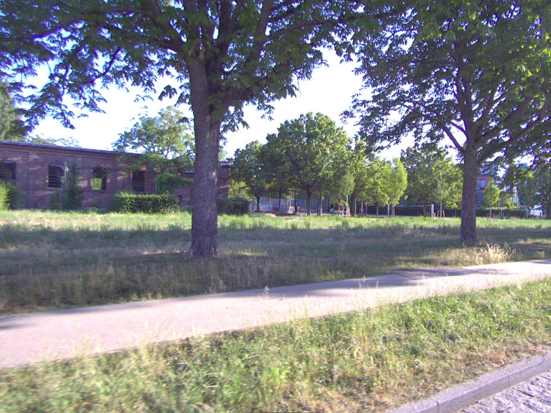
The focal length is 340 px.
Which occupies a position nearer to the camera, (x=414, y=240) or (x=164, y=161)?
(x=414, y=240)

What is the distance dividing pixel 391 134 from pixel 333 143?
21700mm

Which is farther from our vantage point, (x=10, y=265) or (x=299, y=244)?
(x=299, y=244)

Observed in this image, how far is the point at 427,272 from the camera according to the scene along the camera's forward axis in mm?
7491

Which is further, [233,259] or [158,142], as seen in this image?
[158,142]

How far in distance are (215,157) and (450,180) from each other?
48.5 m

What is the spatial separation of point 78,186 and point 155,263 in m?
38.7

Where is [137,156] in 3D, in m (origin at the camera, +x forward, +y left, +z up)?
(38.99, 15.61, 5.45)

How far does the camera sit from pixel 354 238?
1283 centimetres

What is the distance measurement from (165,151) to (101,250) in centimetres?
3470

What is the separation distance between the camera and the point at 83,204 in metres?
35.0

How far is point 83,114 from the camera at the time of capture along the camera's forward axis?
10603 millimetres

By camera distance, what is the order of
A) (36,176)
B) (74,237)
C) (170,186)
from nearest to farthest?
(74,237) → (170,186) → (36,176)

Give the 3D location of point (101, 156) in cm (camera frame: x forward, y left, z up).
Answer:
(4041, 2034, 569)

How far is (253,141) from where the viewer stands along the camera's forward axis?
166 feet

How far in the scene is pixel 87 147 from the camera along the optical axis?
3990 centimetres

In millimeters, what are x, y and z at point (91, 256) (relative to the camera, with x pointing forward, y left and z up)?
(6771, 3628, -941)

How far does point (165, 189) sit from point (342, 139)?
66.0ft

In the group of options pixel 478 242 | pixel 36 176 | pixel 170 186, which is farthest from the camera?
pixel 36 176

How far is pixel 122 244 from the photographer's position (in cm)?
911

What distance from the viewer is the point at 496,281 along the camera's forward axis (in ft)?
19.5

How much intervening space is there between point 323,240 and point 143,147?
1316 inches

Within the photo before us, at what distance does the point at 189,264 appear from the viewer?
21.1 ft
